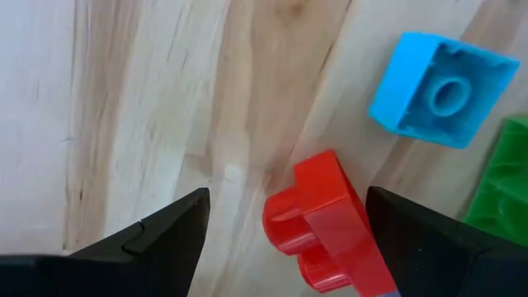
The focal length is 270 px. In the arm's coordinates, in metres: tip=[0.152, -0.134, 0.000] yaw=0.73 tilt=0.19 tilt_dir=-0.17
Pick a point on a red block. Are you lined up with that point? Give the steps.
Red block: at (314, 214)
Going straight down, the gripper lands at: (291, 197)
Gap right in the picture: about 0.005 m
Gap up in the picture: about 0.005 m (measured in the arm's xy plane; from this camera angle, the point appears below the landing spot)
Picture right, in the arm's axes = (cos(yaw), sin(yaw)) = (cos(0.73), sin(0.73)) = (0.745, 0.667)
Picture up, in the arm's axes = (-sin(yaw), cos(yaw)) = (-0.667, 0.745)
Move = gap right * picture right + gap up * picture up = 0.005 * (0.745, 0.667) + 0.005 * (-0.667, 0.745) = (0.000, 0.007) m
Target = tip + move = (0.152, -0.134) + (0.000, 0.007) = (0.152, -0.127) m
Distance to move = sqrt(0.000^2 + 0.007^2) = 0.007 m
Lined up (within 0.02 m)? 0.007 < 0.02, so yes
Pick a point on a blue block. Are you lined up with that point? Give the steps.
Blue block: at (448, 77)
Going straight down, the gripper lands at: (291, 197)
Gap right in the picture: about 0.048 m
Gap up in the picture: about 0.049 m
Picture right, in the arm's axes = (cos(yaw), sin(yaw)) = (cos(0.73), sin(0.73)) = (0.745, 0.667)
Picture up, in the arm's axes = (-sin(yaw), cos(yaw)) = (-0.667, 0.745)
Move = gap right * picture right + gap up * picture up = 0.048 * (0.745, 0.667) + 0.049 * (-0.667, 0.745) = (0.003, 0.069) m
Target = tip + move = (0.152, -0.134) + (0.003, 0.069) = (0.155, -0.065) m
Distance to move = sqrt(0.003^2 + 0.069^2) = 0.069 m
Lined up (within 0.02 m)? 0.069 >= 0.02, so no
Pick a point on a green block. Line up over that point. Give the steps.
Green block: at (497, 214)
Going straight down, the gripper lands at: (291, 197)
Gap right in the picture: about 0.102 m
Gap up in the picture: about -0.020 m
Picture right, in the arm's axes = (cos(yaw), sin(yaw)) = (cos(0.73), sin(0.73)) = (0.745, 0.667)
Picture up, in the arm's axes = (-sin(yaw), cos(yaw)) = (-0.667, 0.745)
Move = gap right * picture right + gap up * picture up = 0.102 * (0.745, 0.667) + (-0.020) * (-0.667, 0.745) = (0.089, 0.053) m
Target = tip + move = (0.152, -0.134) + (0.089, 0.053) = (0.241, -0.081) m
Distance to move = sqrt(0.089^2 + 0.053^2) = 0.104 m
Lined up before the move (within 0.02 m)? 0.104 >= 0.02, so no
